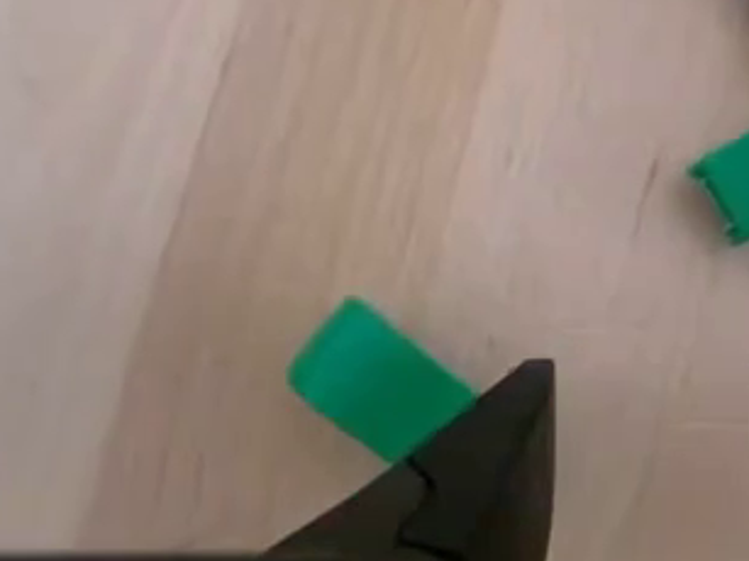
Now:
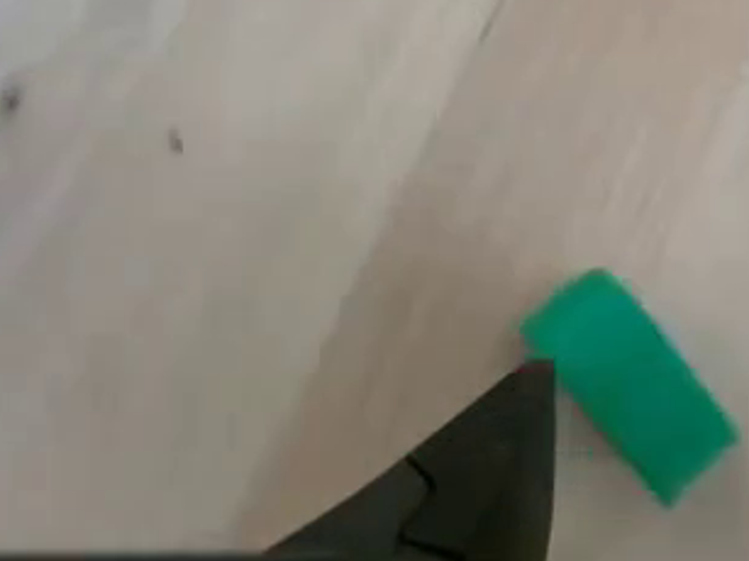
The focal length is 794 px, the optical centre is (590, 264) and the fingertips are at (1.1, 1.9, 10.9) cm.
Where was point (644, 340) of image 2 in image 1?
[398, 359]
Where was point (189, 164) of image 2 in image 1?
out of view
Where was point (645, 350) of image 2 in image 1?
[404, 367]
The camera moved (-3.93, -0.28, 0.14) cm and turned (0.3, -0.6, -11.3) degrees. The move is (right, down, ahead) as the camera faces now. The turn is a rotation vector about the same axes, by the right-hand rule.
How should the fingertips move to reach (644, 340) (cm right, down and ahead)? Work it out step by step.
In image 1: (398, 359)
Lens distortion: small
Corrected for the turn = (398, 359) rotated by (-0.3, 0.6, 11.3) degrees = (391, 324)
Parallax in x = 391 − 644 = -253 px
Pixels from centre = 391 − 590 = -199 px
Depth = (focal length × move right − pixels from centre × move ahead) / parallax = (794 × (-3.93) − (-199) × 0.14) / (-253) = (-3120.42 − (-27.86)) / (-253) = -3092.56 / (-253) = 12.2 cm
Right of the camera = (x − centre x) × depth / focal length = (644 − 590) × 12.2 / 794 = 0.8 cm
Down from the camera = (y − centre y) × depth / focal length = (340 − 264) × 12.2 / 794 = 1.2 cm
Offset = (right, down, depth) − fingertips = (0.8, 1.2, 12.2) − (1.1, 1.9, 10.9) = (-0.3, -0.7, 1.3) cm
Between the fingers? maybe
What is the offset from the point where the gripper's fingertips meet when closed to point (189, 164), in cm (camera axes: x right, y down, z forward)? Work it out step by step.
In image 1: out of view, so can't triangulate
Depth ≈ 13.1 cm
Right of the camera = (x − centre x) × depth / focal length = (189 − 590) × 13.1 / 794 = -6.6 cm
Down from the camera = (y − centre y) × depth / focal length = (164 − 264) × 13.1 / 794 = -1.6 cm
Offset = (right, down, depth) − fingertips = (-6.6, -1.6, 13.1) − (1.1, 1.9, 10.9) = (-7.7, -3.5, 2.2) cm
Between the fingers? no
